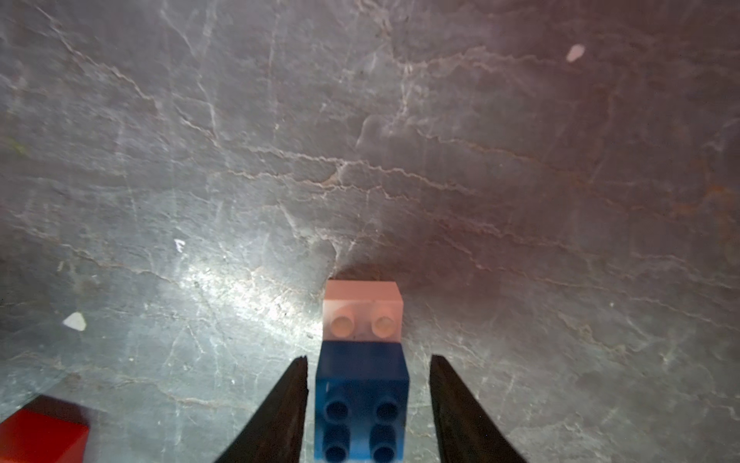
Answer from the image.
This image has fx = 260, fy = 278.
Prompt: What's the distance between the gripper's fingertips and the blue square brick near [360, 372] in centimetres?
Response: 0.6 cm away.

